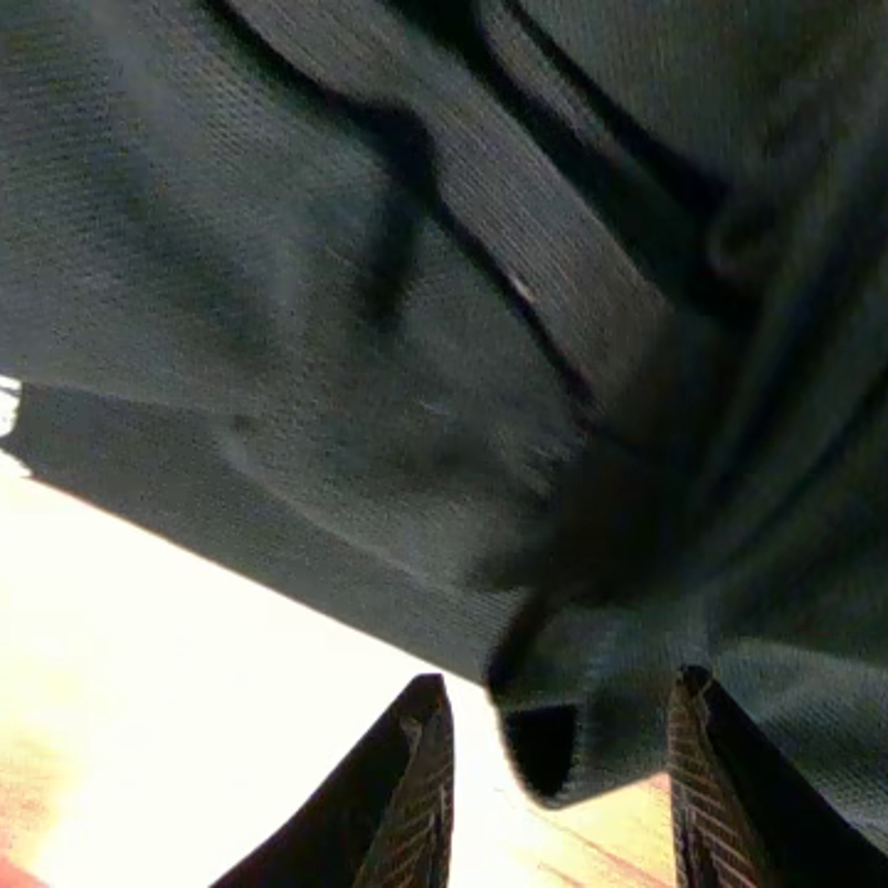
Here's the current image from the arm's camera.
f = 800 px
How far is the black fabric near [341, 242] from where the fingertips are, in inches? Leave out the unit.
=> 2.4
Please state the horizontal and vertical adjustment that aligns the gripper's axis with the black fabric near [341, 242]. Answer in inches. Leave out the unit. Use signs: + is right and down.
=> -0.9, -2.2
